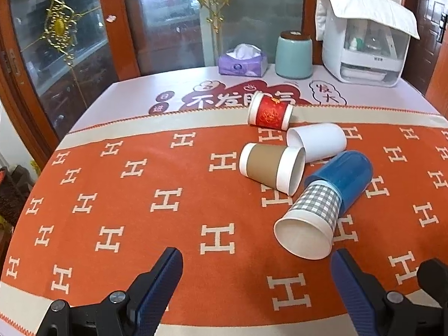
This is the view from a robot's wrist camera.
Input: If you measured both the teal canister and the red cup near (269, 111), which would turn out narrower?
(A) the teal canister
(B) the red cup
Output: (B)
Input: To reach the brown paper cup near (272, 170), which vertical direction in the picture must the teal canister travel?
(A) down
(B) up
Output: (A)
Input: Is the teal canister down or up from the red cup near (269, 111) as it appears in the image?
(A) up
(B) down
Output: (A)
Input: Direction check: does moving the orange table cloth near (113, 212) to the purple tissue box near (244, 64) mean going left or right in the image?
(A) right
(B) left
Output: (A)
Input: Down or up: in the picture, where is the orange table cloth near (113, 212) compared with the red cup near (269, 111)?
(A) down
(B) up
Output: (A)
Input: Going by the photo, to move the orange table cloth near (113, 212) to where the teal canister is, would you go right or left?
(A) left
(B) right
Output: (B)
